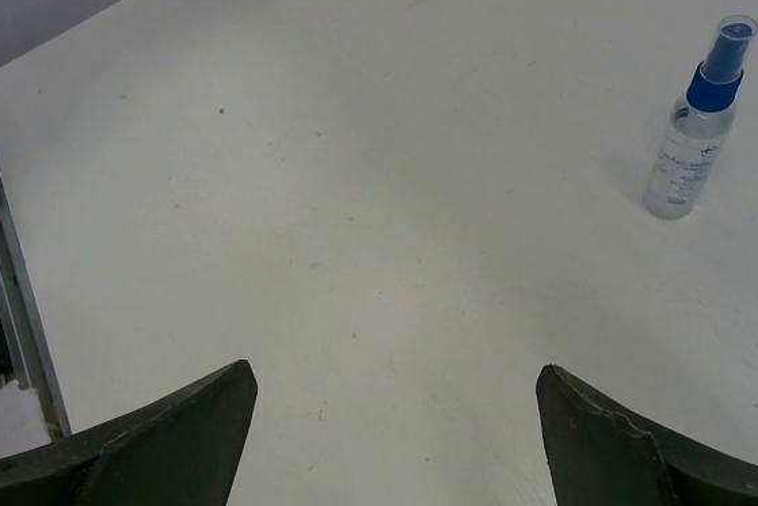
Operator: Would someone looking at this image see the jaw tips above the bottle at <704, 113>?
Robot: Nope.
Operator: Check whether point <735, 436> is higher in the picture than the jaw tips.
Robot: Nope.
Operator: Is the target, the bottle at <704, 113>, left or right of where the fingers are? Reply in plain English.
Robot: Right for the bottle at <704, 113>.
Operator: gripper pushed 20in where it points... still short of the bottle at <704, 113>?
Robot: Nope.
